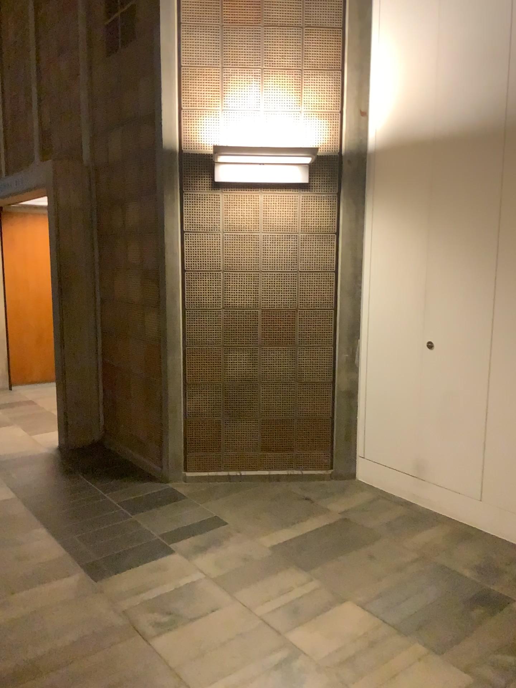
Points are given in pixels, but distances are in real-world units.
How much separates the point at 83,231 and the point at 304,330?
1959mm

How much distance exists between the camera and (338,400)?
3.92 m

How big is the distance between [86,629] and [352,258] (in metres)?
2.61

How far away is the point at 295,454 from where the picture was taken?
157 inches

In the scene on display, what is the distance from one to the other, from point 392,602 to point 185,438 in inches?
72.0

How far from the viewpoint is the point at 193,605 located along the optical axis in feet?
8.27

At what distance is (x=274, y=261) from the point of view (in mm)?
3789

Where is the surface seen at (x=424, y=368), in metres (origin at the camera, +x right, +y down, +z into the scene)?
(1.03, 0.19, 3.49)

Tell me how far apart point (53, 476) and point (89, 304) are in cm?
139

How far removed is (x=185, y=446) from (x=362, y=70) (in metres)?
2.72

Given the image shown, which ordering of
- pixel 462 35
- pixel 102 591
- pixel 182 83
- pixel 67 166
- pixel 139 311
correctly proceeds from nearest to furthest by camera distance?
pixel 102 591, pixel 462 35, pixel 182 83, pixel 139 311, pixel 67 166

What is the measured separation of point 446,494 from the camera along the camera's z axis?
343 centimetres

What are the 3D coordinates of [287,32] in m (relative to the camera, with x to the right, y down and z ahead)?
(0.19, -1.91, 3.58)

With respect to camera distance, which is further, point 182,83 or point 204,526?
point 182,83

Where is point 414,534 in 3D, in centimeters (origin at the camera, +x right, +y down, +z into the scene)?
(87, 110, 317)

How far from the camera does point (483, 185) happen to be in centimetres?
307

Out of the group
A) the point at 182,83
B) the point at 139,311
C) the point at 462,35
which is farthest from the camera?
the point at 139,311

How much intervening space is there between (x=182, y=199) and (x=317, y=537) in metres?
2.22

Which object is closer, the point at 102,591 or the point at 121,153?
the point at 102,591

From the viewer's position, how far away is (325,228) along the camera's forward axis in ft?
12.4

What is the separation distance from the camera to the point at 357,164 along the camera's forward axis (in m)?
3.70

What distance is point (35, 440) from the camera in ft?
15.7

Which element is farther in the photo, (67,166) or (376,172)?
(67,166)
